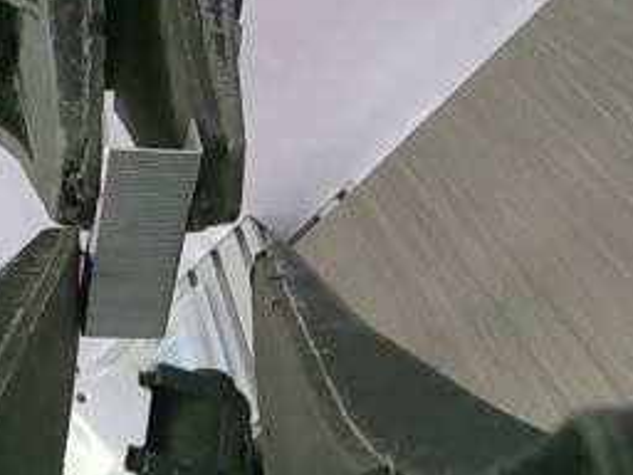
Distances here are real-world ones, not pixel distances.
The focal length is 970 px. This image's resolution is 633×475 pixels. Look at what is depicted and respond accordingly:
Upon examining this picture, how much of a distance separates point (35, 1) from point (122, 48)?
18 mm

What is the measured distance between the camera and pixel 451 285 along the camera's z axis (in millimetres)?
635

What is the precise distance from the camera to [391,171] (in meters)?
0.737

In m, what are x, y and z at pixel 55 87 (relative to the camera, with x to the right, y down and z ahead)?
(-0.036, -0.021, 0.130)

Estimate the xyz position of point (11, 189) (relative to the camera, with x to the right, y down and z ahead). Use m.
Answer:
(-0.250, -0.039, 0.772)

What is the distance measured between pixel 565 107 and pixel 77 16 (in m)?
0.549

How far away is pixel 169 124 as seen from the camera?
0.138 metres

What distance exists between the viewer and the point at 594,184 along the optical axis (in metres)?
0.597

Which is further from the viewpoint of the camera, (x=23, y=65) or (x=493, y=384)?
(x=493, y=384)

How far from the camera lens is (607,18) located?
2.172 ft

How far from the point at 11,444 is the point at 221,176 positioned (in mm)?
56

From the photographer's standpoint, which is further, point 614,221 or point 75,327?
point 614,221

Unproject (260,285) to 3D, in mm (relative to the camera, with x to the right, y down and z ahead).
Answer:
(-7, 6, 124)

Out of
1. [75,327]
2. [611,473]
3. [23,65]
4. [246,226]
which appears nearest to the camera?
[611,473]

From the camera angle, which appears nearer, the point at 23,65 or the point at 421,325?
the point at 23,65

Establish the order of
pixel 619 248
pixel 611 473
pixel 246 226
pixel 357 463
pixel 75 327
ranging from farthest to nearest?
pixel 246 226 > pixel 619 248 > pixel 75 327 > pixel 357 463 > pixel 611 473

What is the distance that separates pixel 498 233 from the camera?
631mm

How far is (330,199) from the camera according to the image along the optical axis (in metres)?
0.839

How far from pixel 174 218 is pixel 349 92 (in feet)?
2.198

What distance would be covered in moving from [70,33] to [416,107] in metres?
0.695

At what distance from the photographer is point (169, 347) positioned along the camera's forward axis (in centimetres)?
82.0

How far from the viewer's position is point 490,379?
0.576 metres

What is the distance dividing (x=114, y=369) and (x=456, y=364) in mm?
206
